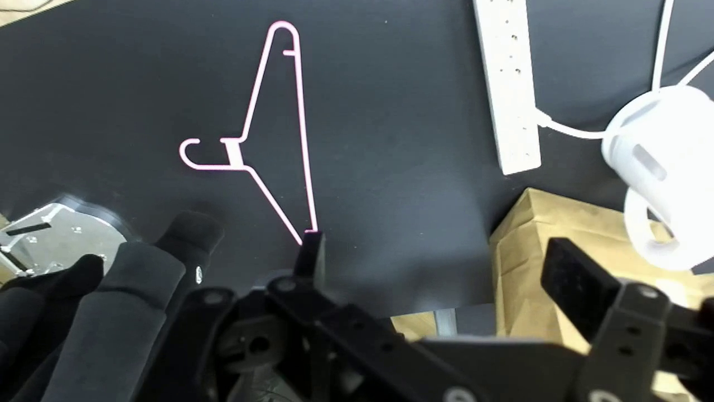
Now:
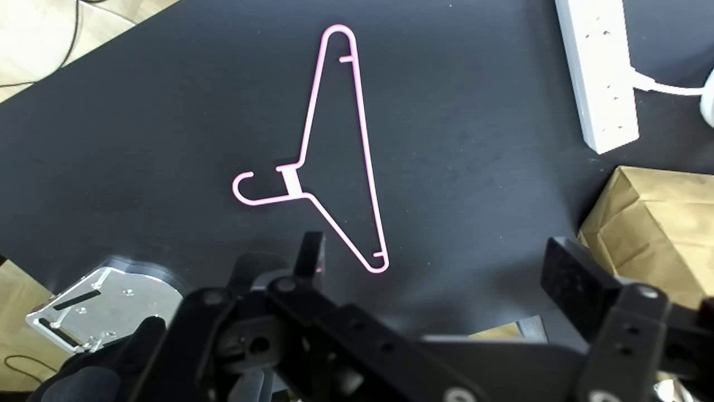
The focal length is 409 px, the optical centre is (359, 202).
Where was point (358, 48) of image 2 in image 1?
[301, 45]
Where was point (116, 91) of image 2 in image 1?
[78, 46]
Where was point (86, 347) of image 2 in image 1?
[29, 272]
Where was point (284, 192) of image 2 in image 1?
[226, 162]
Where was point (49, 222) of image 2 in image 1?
[8, 154]
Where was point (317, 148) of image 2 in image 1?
[259, 128]
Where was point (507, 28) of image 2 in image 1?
[435, 50]
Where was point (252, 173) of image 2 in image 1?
[198, 140]
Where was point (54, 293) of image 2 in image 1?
[9, 220]
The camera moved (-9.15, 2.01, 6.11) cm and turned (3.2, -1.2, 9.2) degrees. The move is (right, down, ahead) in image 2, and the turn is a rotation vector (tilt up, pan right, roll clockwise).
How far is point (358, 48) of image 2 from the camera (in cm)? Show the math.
Match in image 1: (301, 45)
Lens distortion: small
Corrected for the turn = (301, 45) rotated by (-3.2, 1.2, -9.2) degrees = (289, 81)
Shift in x = 289 - 358 = -69 px
Pixels from centre = 289 - 359 = -70 px
Depth = (focal length · move right - pixels from centre · move ahead) / shift = (409 · (-9.15) - (-70) · 6.11) / (-69) = (-3742.35 - (-427.7)) / (-69) = -3314.65 / (-69) = 48.0 cm
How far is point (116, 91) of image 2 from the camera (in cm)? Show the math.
Match in image 1: (78, 46)
Lens distortion: small
Corrected for the turn = (78, 46) rotated by (-3.2, 1.2, -9.2) degrees = (76, 118)
Shift in x = 76 - 116 = -40 px
Pixels from centre = 76 - 359 = -283 px
Depth = (focal length · move right - pixels from centre · move ahead) / shift = (409 · (-9.15) - (-283) · 6.11) / (-40) = (-3742.35 - (-1729.13)) / (-40) = -2013.22 / (-40) = 50.3 cm
